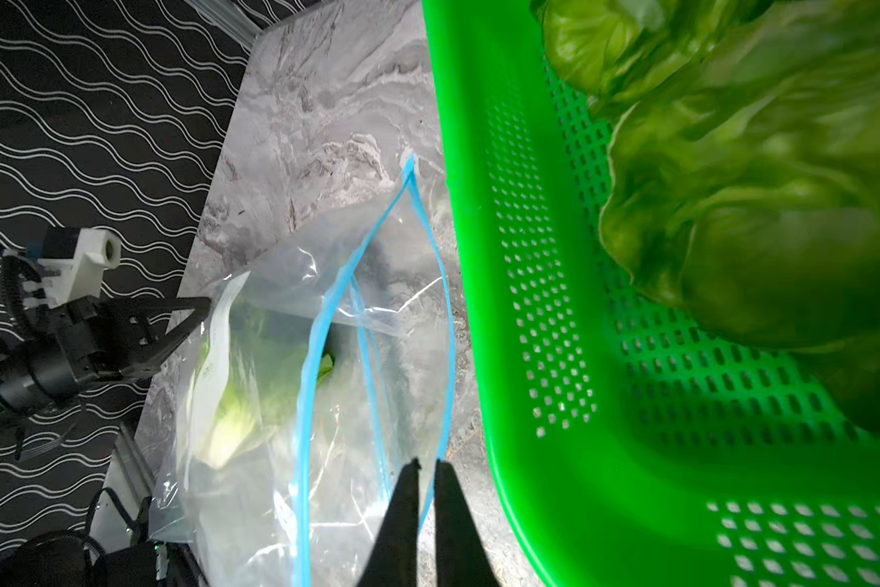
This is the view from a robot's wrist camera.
How far is the green basket at x=688, y=475 laterally from where the fingertips are?
Options: 5 inches right | 5 inches left
Answer:
5 inches right
How far into the scene is the green basket at x=688, y=475, counting from the camera?
Options: 2 inches | 6 inches | 11 inches | 4 inches
Answer:
6 inches
